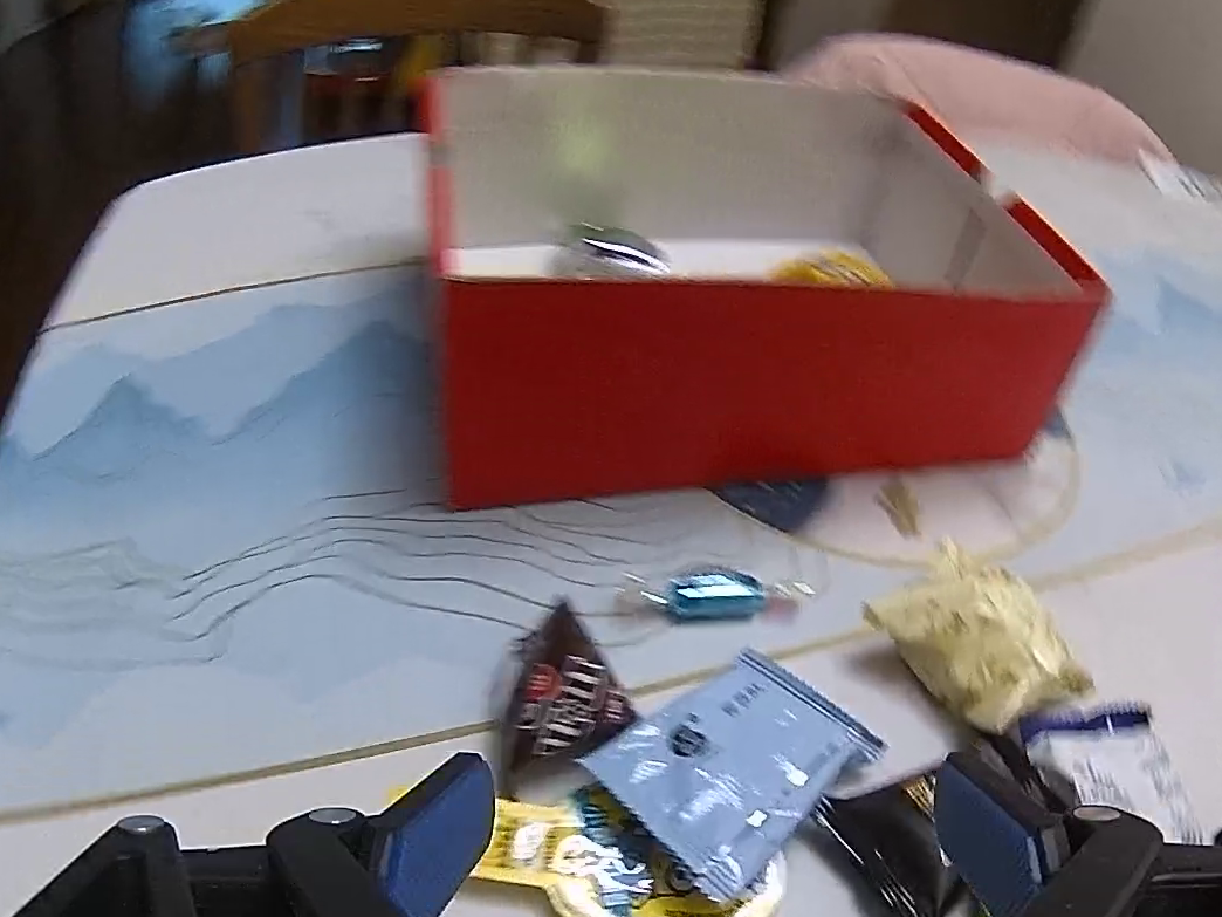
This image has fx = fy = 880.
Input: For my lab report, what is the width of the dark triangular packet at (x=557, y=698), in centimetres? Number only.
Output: 4.2
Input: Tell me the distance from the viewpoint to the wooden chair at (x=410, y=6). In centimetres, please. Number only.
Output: 81.7
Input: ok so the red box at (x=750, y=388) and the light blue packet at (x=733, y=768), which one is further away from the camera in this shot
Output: red box
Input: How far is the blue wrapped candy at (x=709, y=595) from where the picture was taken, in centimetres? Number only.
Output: 32.4
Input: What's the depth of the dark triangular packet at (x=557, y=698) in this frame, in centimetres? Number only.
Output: 25.7
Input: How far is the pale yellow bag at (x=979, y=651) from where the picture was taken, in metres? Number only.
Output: 0.301
